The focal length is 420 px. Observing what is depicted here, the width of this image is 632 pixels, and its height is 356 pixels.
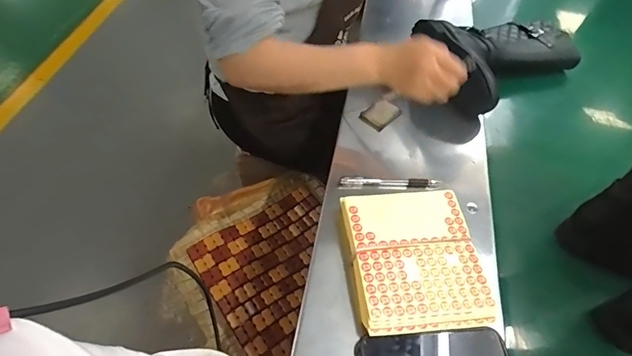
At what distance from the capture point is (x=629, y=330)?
1.685 feet

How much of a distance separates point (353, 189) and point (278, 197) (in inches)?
12.93

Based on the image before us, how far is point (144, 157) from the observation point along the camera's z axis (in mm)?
1838

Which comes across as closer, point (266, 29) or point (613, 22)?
point (266, 29)

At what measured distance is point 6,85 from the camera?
1591 millimetres

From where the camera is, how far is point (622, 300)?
20.33 inches

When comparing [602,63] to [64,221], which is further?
[64,221]

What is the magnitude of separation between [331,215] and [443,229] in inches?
5.99

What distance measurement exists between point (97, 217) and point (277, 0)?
5.632 feet

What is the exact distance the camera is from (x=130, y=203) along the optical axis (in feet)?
6.390

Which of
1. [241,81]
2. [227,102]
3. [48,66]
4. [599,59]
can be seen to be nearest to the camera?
[241,81]

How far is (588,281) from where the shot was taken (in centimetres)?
57.6

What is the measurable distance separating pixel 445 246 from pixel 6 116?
6.060 feet

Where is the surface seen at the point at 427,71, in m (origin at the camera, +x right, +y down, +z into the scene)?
(0.157, -0.149, 0.584)

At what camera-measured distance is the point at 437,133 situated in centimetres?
73.1

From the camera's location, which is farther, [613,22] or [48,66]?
[48,66]

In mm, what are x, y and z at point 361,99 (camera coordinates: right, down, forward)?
(76, -130, 694)

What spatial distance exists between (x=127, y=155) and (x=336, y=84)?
1.480 metres

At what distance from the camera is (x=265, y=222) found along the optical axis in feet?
2.882

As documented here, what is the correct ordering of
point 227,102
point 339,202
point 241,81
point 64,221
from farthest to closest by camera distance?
point 64,221, point 227,102, point 241,81, point 339,202

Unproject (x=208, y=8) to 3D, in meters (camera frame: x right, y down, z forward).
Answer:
(-0.157, -0.248, 0.608)

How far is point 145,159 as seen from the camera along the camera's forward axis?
184.1 centimetres

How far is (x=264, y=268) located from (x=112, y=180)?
54.71 inches
